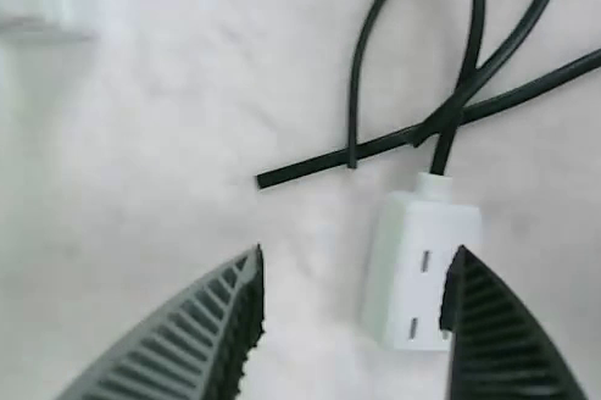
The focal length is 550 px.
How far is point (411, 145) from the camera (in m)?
0.170
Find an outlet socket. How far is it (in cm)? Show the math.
Pixel: (413, 282)
Endpoints: (396, 349), (443, 176)
Size in pixels = sqrt((443 - 396)^2 + (349 - 176)^2) = 179 px
Actual size ≈ 5.9 cm
Depth = focal length * actual size / size in pixels = 550 * 5.9 / 179 = 18.1 cm
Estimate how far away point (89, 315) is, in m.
0.195
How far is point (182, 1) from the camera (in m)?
0.165
